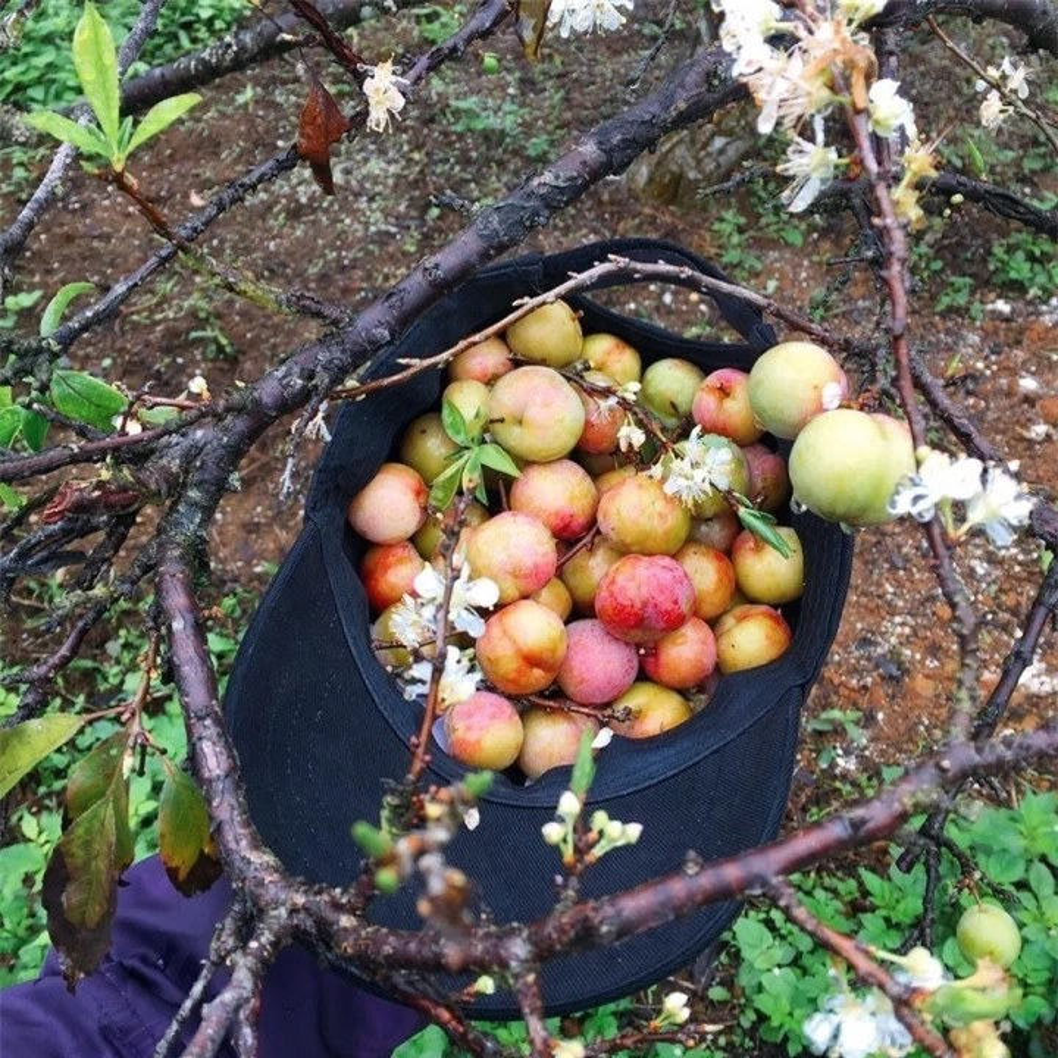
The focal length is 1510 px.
hey which is further back, the small green leaf @ <185, 835> or the black fabric hat @ <366, 722>
Answer: black fabric hat
Measure the straight-line distance from the blossom cluster @ <967, 490> to the black fabric hat @ <366, 722>. Measure in centimetres.
Answer: 25.5
How far from the camera would you say the white blossom @ <807, 169> is, in centimetres?
Answer: 40.9
